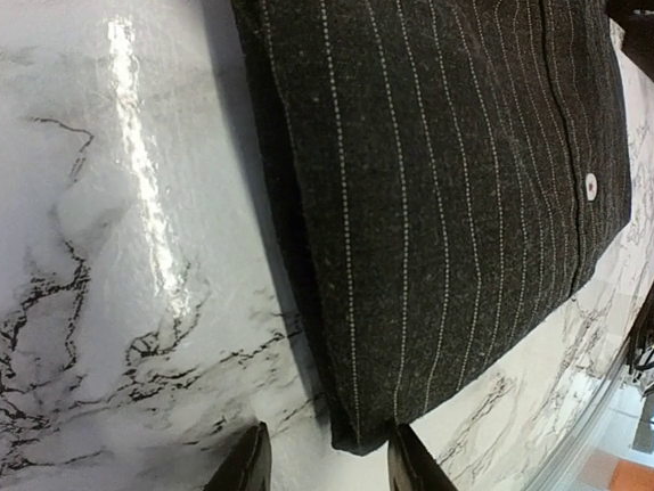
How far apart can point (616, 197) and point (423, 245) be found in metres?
0.168

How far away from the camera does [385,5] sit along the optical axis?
0.068 m

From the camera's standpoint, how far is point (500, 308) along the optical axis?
0.100 m

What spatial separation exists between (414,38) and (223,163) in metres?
0.051

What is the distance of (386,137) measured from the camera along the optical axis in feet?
0.233

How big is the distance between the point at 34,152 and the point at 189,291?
0.152ft

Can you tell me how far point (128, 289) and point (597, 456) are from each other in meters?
0.541

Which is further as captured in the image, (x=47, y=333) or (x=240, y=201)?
(x=240, y=201)

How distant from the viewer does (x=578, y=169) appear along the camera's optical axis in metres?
0.126

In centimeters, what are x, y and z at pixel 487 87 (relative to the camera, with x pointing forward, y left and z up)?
(9.2, -4.3, 4.3)

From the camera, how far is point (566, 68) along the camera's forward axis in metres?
0.127

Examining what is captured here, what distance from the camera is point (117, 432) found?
0.245ft

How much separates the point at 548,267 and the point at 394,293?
0.067 meters

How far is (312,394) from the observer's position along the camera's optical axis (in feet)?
0.341

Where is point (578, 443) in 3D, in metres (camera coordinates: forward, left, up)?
(0.275, -0.236, -0.186)

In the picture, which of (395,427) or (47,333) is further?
(395,427)

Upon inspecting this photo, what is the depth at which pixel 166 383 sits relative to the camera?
0.081 m

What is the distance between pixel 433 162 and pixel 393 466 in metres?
0.073

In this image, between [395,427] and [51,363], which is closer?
[51,363]

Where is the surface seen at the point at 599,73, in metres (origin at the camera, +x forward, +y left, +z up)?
(0.144, -0.135, 0.085)

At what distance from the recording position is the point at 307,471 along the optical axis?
10.5 cm
